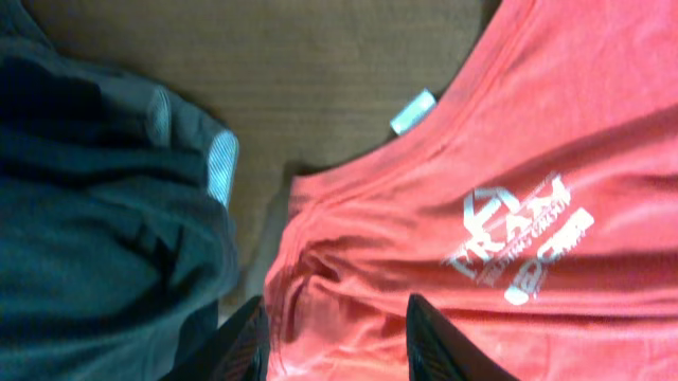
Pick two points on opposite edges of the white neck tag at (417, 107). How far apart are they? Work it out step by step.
True size ≈ 3.5 cm
Endpoints: (394, 131), (431, 94)
Size in the image = √((431 − 394)² + (131 − 94)²) = 52 px
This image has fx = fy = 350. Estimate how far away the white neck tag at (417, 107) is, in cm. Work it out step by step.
Depth = focal length × true size ÷ size in the image = 350 × 3.5 ÷ 52 = 23.6 cm
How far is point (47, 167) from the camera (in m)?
0.144
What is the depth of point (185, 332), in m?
0.225
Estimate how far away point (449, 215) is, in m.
0.245
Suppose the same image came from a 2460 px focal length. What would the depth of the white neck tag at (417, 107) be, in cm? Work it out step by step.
Depth = focal length × true size ÷ size in the image = 2460 × 3.5 ÷ 52 = 165.6 cm
